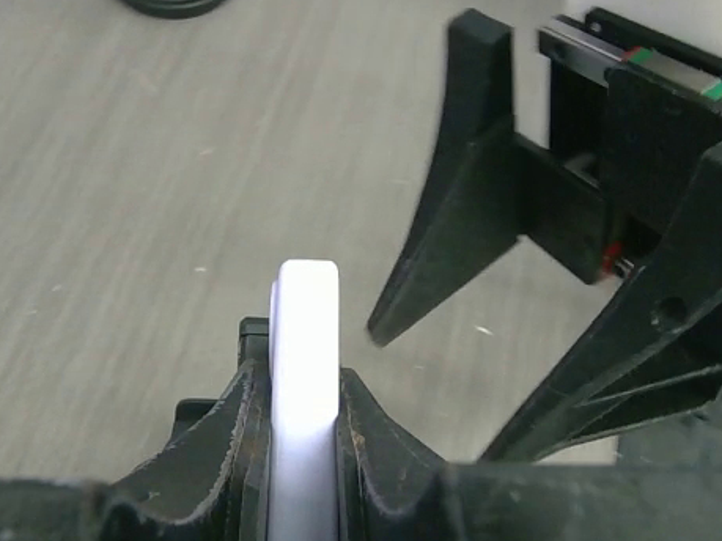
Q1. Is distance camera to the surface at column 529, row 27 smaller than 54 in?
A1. yes

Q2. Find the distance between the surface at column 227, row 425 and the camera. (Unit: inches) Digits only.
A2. 3.8

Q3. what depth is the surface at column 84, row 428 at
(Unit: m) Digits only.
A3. 0.346

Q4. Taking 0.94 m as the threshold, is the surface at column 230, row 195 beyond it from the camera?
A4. no

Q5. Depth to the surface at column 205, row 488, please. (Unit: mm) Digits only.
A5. 72

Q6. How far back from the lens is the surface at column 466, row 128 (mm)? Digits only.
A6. 210

